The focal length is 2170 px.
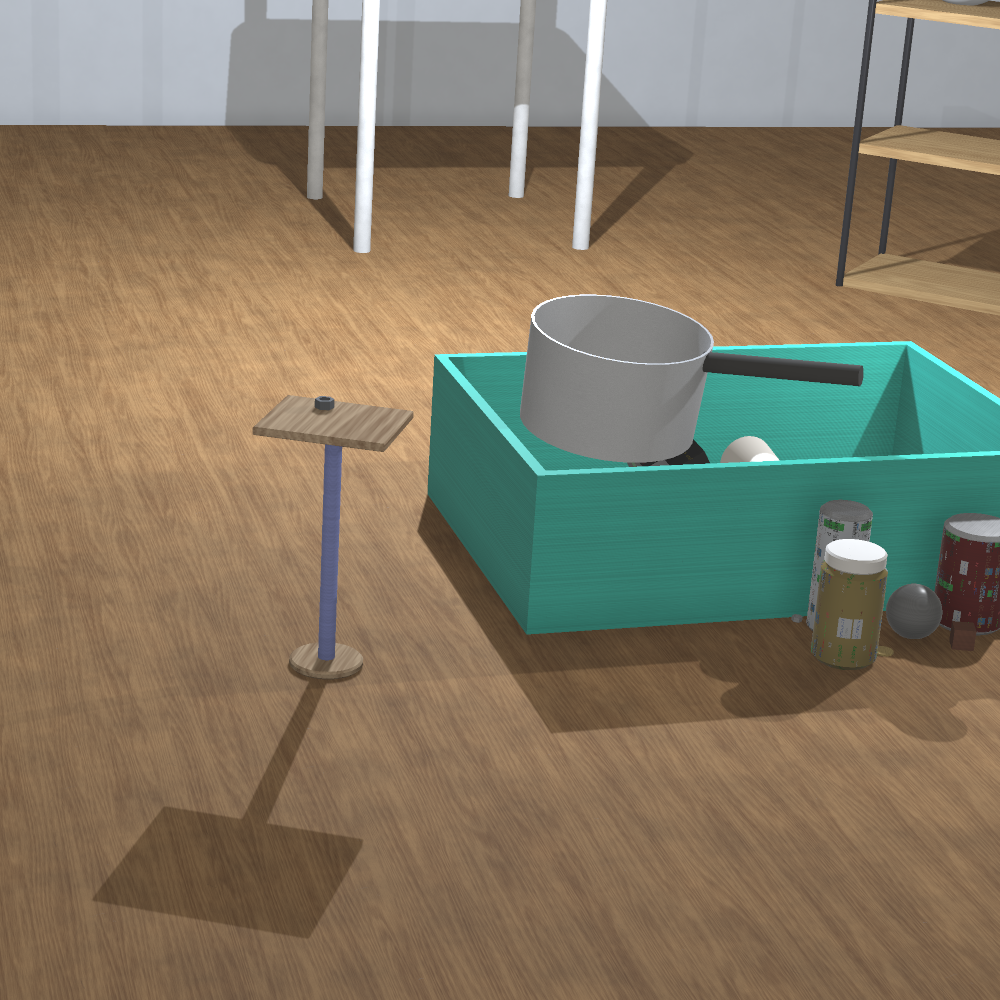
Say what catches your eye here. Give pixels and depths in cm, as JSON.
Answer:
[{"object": "block", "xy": [962, 636], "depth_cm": 220.0}, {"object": "can", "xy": [970, 572], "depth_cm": 221.5}]

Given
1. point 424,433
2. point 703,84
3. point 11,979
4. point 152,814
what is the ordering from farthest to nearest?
point 703,84 → point 424,433 → point 152,814 → point 11,979

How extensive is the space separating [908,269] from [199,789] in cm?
210.2

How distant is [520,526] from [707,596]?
0.685 ft

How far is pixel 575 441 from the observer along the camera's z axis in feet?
7.594

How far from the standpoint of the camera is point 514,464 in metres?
2.191

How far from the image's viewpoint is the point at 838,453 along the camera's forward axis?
265.7cm

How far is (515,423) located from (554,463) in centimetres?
7.3

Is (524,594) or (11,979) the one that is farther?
(524,594)

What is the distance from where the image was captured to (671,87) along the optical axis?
15.484ft

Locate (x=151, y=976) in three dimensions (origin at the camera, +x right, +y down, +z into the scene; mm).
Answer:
(-253, 345, 1574)

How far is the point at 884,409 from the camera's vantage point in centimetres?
265.3

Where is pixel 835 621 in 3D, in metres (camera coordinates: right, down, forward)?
(0.328, 0.119, 2.124)

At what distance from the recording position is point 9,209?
12.130ft

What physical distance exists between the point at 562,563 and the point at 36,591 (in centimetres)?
53.6

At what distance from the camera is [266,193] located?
12.869 feet

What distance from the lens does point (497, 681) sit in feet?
6.797

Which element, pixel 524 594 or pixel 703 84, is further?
pixel 703 84
